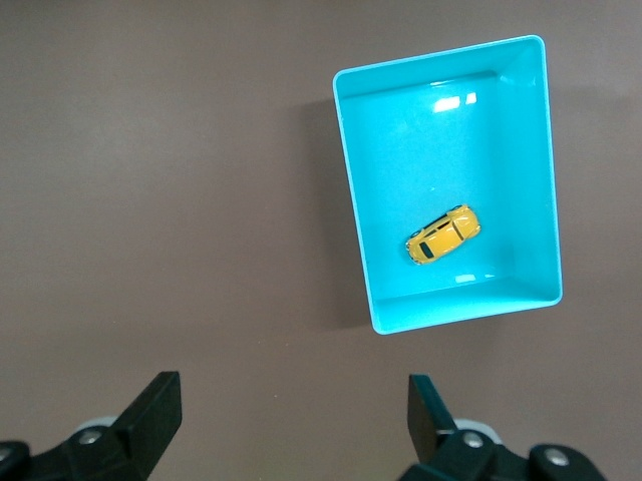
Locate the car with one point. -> (441, 233)
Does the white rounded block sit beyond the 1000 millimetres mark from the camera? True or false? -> No white rounded block in this image
